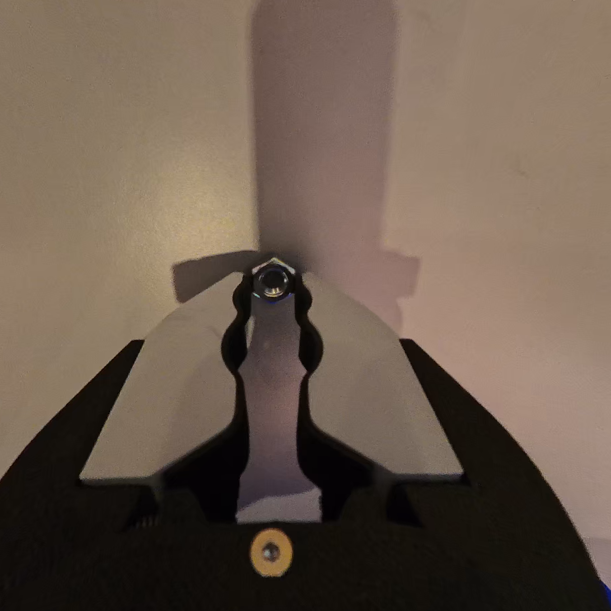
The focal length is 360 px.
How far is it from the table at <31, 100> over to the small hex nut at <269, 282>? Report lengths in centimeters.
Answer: 10.0 cm
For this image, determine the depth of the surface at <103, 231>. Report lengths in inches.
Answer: 5.1 in
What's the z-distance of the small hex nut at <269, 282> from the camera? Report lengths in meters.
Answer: 0.139 m
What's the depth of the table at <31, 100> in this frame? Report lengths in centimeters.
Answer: 11.2 cm
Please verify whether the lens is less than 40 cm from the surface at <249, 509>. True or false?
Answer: true
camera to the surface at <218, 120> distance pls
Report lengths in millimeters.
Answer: 123 mm
